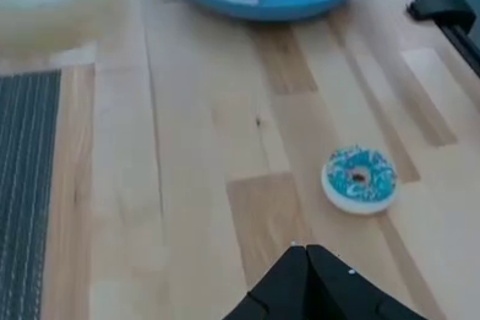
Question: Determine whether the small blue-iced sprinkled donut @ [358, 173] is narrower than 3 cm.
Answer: no

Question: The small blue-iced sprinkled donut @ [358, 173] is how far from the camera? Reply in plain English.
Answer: Roughly 25.6 cm from the viewpoint.

